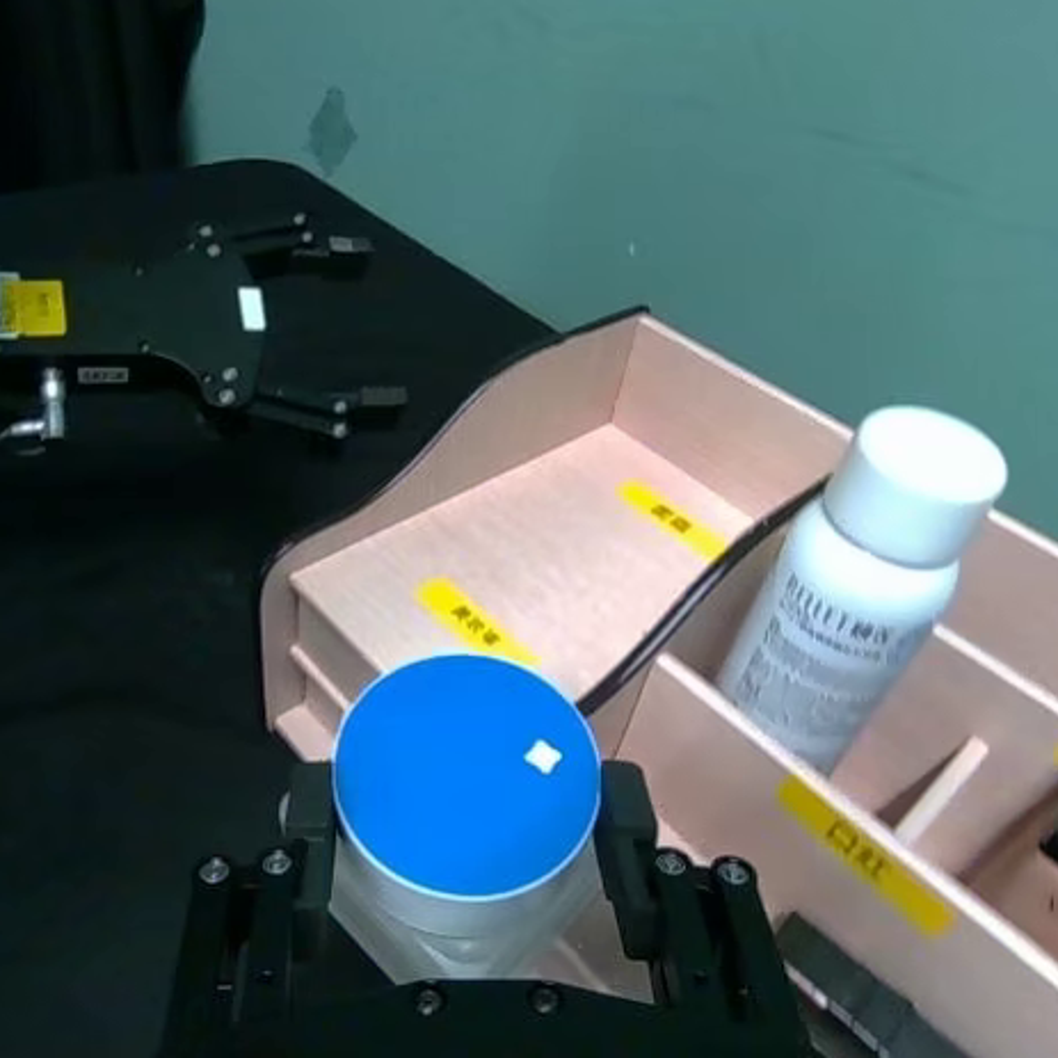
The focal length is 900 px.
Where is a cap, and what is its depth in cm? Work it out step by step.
Position in the image: (917, 481)
Opposite edges: (873, 553), (954, 418)
Apparent size = sqrt((954 - 873)^2 + (553 - 418)^2) = 157 px
Physical size ≈ 4.0 cm
Distance from the camera = focal length * physical size / apparent size = 900 * 4.0 / 157 = 22.9 cm
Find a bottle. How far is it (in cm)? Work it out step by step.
Position in the image: (855, 590)
Opposite edges: (761, 728), (963, 423)
Apparent size = sqrt((963 - 761)^2 + (728 - 423)^2) = 366 px
Physical size ≈ 10.1 cm
Distance from the camera = focal length * physical size / apparent size = 900 * 10.1 / 366 = 24.8 cm
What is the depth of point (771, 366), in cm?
52.7
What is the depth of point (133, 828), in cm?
32.6
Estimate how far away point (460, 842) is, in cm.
14.6
